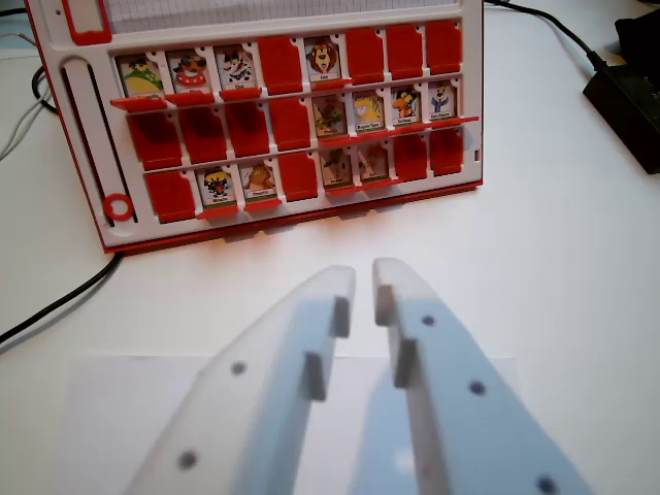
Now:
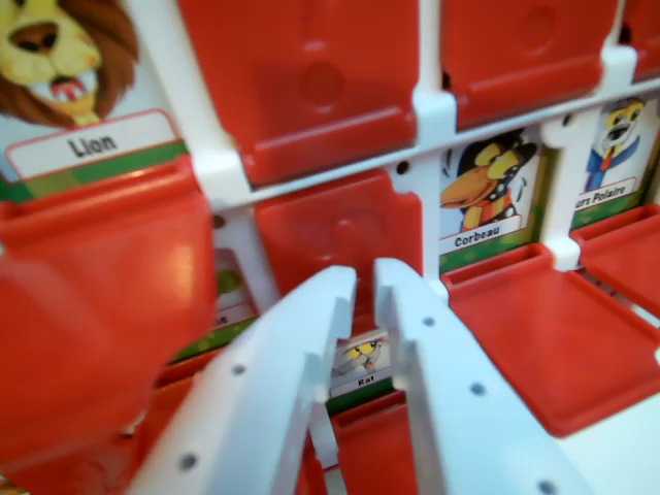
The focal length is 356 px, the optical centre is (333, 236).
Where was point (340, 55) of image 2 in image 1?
[370, 62]
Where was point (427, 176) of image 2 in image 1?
[387, 97]
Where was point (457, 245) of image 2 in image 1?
[399, 122]
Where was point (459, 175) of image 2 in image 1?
[396, 99]
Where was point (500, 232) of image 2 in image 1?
[411, 121]
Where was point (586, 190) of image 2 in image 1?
[435, 111]
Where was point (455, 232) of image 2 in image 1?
[397, 117]
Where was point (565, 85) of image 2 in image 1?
[414, 73]
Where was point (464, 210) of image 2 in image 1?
[399, 110]
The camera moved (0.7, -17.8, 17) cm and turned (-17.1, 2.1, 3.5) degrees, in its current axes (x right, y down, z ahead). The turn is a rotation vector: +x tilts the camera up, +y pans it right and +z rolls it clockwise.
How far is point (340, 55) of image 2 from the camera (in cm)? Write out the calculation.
In image 1: (370, 62)
Lens distortion: small
Without the rotation = (370, 62) rotated by (17.1, -2.1, -3.5) degrees = (347, -99)
Shift in y = -99 - 55 = -154 px
Pixels from centre = -99 - 236 = -335 px
Depth = (focal length * move down - pixels from centre * move ahead) / shift = (356 * (-17.8) - (-335) * 17) / (-154) = (-6336.8 - (-5695)) / (-154) = -641.8 / (-154) = 4.2 cm
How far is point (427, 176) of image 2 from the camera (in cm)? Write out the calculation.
In image 1: (387, 97)
Lens distortion: small
Without the rotation = (387, 97) rotated by (17.1, -2.1, -3.5) degrees = (369, -49)
Shift in y = -49 - 176 = -225 px
Pixels from centre = -49 - 236 = -285 px
Depth = (focal length * move down - pixels from centre * move ahead) / shift = (356 * (-17.8) - (-285) * 17) / (-225) = (-6336.8 - (-4845)) / (-225) = -1491.8 / (-225) = 6.6 cm
